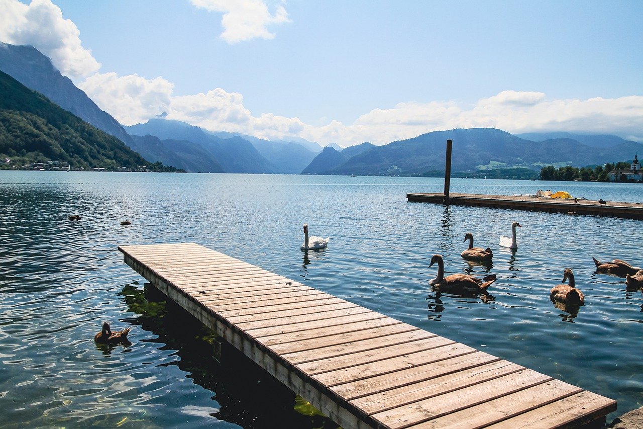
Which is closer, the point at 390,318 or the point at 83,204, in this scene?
the point at 390,318

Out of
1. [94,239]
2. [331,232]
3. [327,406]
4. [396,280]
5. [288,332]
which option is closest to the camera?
[327,406]

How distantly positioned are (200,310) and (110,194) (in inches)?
2852

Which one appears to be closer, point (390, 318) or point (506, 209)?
point (390, 318)

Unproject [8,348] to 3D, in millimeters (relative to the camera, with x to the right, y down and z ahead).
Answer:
(-7551, 3239, 10281)

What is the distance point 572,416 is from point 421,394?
6.00 ft

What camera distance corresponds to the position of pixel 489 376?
6344mm

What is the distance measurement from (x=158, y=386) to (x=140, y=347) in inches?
94.0

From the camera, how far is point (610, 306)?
14422 millimetres

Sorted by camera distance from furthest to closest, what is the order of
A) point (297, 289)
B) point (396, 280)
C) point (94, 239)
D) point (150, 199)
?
point (150, 199) → point (94, 239) → point (396, 280) → point (297, 289)

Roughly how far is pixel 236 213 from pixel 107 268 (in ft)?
98.7

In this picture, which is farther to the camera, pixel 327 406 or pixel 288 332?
pixel 288 332

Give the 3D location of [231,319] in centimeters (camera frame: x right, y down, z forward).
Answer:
(-189, 219, 894)

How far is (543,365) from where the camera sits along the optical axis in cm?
962

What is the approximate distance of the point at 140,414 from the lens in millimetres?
7637

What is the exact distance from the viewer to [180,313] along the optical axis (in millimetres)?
12891

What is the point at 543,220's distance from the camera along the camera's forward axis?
4041cm

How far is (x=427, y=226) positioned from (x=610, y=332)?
2504cm

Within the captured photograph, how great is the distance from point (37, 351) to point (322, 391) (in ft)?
26.4

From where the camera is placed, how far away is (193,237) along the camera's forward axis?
96.5 ft

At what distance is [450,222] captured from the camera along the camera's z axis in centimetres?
4006

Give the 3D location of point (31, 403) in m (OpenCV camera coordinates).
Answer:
(-5.38, 3.51, 7.91)

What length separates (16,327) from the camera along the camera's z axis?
11.7m
